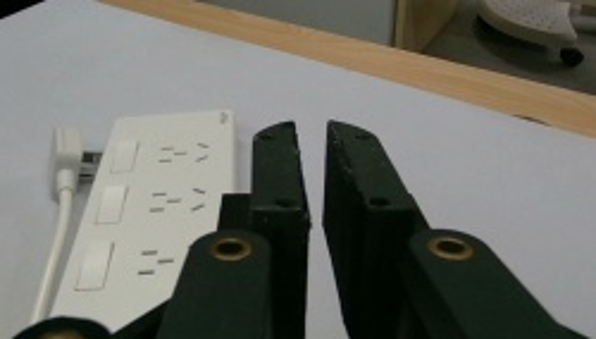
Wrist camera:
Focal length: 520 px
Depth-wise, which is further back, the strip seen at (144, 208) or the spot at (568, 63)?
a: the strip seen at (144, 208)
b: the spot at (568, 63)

b

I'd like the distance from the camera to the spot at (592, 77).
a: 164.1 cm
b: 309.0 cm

a

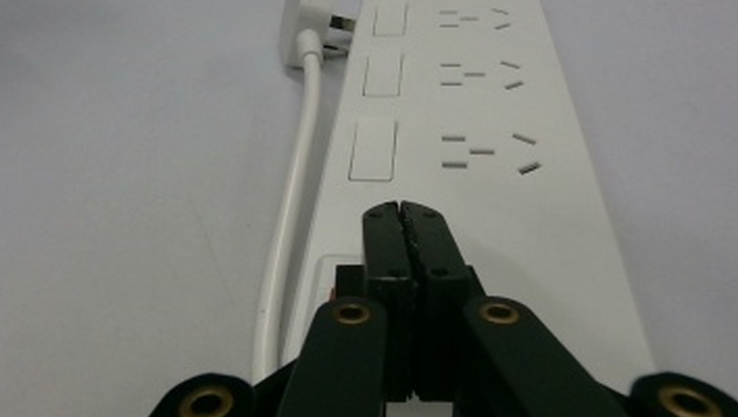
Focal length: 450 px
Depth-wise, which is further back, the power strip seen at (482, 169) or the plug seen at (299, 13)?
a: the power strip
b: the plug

b

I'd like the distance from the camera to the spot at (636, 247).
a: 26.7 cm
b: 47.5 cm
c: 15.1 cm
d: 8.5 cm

c

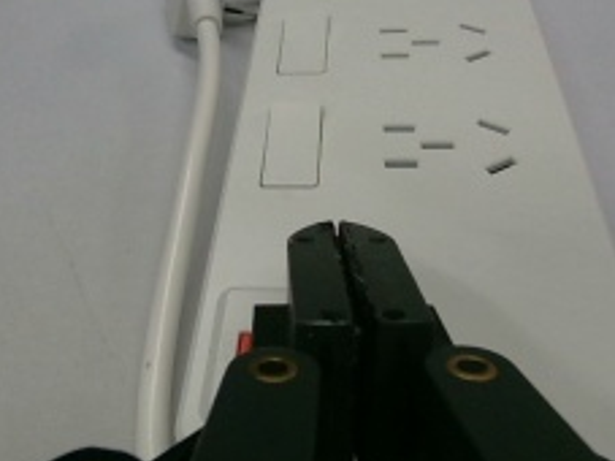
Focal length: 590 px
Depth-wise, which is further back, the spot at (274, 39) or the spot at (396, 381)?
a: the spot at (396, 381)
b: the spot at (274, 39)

b

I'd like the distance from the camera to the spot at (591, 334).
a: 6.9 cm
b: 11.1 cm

b

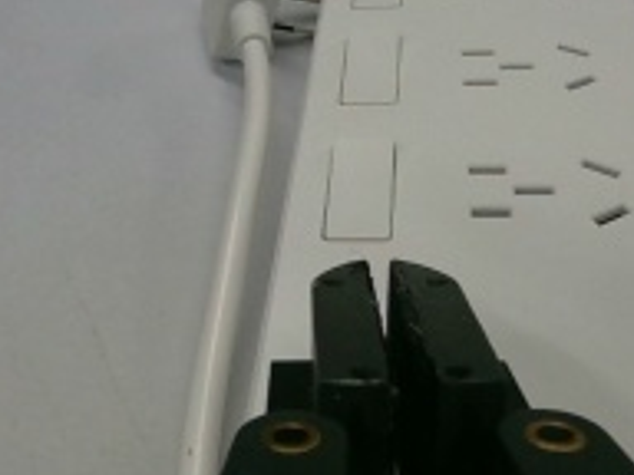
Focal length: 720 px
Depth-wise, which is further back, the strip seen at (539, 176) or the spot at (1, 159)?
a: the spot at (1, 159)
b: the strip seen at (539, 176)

a

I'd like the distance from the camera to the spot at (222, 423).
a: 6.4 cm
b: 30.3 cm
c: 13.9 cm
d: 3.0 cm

c

